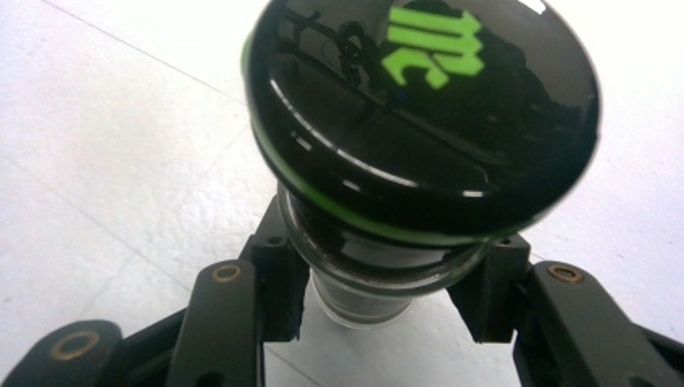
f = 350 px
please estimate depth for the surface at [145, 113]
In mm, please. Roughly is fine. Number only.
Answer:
195
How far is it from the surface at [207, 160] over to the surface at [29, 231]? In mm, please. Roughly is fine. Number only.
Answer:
88
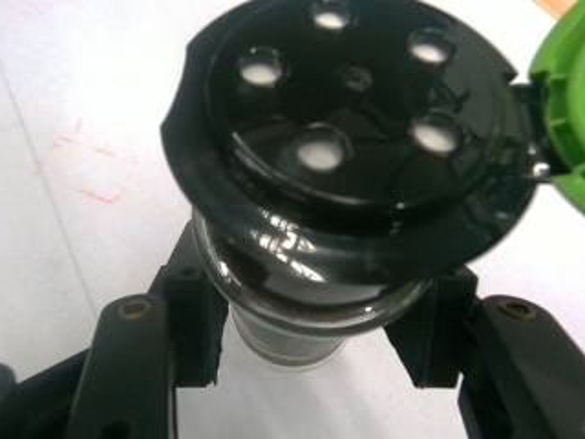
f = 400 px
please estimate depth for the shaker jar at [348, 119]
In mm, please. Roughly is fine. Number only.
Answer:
54
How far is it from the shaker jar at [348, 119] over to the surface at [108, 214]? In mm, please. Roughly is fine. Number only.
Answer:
149
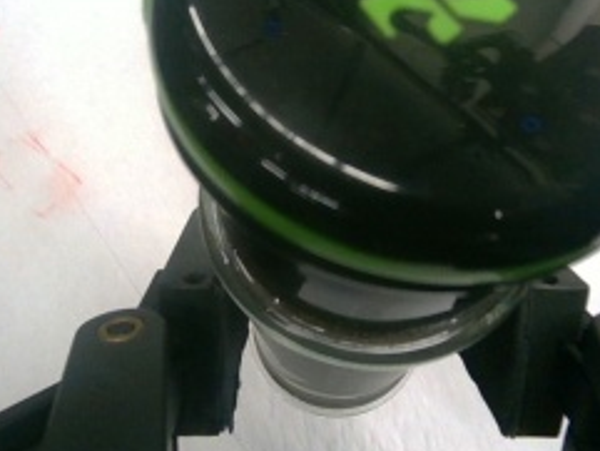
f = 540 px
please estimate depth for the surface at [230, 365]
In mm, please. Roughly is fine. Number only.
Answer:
81
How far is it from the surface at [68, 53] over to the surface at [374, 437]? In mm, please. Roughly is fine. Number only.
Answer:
235
